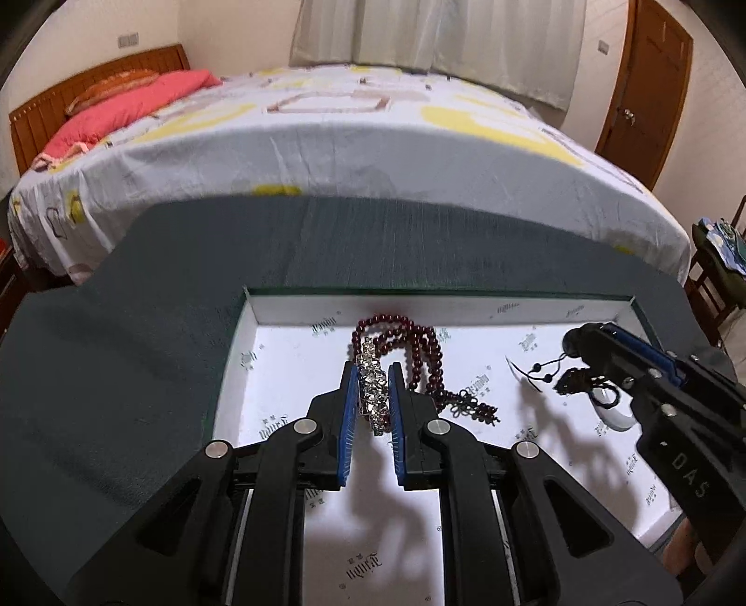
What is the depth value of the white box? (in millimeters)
106 millimetres

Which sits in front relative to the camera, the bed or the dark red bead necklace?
the dark red bead necklace

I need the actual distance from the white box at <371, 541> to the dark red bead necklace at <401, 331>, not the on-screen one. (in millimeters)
126 millimetres

